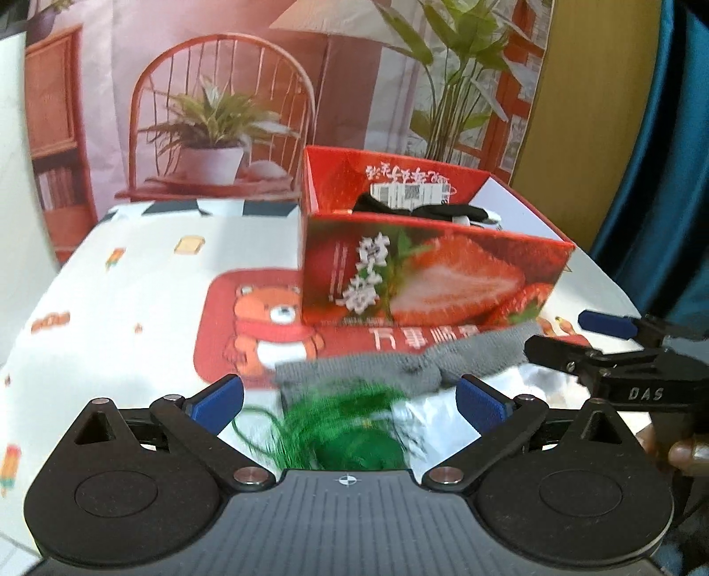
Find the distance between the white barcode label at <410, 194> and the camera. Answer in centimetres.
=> 47.4
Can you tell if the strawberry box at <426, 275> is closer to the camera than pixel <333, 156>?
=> yes
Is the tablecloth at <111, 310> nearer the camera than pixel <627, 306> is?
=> yes
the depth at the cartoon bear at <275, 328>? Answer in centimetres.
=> 32.1
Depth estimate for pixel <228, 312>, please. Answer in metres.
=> 0.330
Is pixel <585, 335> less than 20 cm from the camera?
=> no
